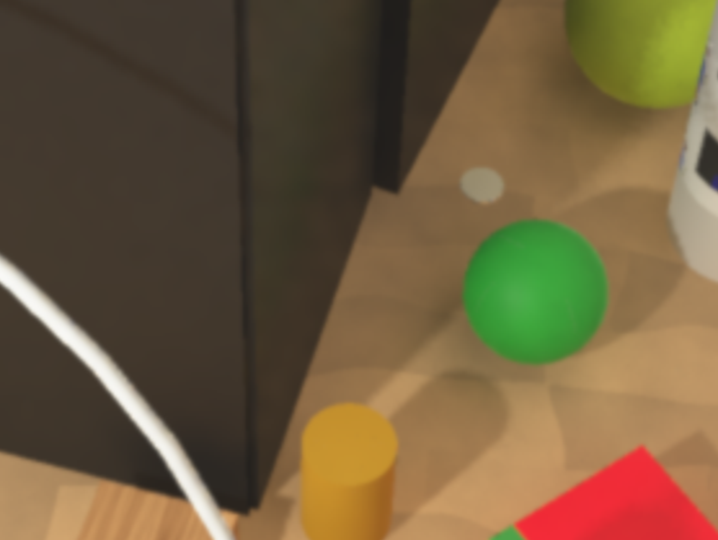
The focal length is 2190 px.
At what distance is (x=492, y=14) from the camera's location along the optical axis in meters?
0.966

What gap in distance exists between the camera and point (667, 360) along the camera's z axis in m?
0.867

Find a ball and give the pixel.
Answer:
[535, 290]

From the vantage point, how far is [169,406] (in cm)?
77.3

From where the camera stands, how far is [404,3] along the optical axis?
81.5 cm

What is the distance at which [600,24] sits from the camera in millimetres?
898

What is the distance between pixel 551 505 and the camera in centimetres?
79.6

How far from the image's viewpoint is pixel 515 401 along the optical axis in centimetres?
85.4

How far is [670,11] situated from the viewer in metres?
0.886
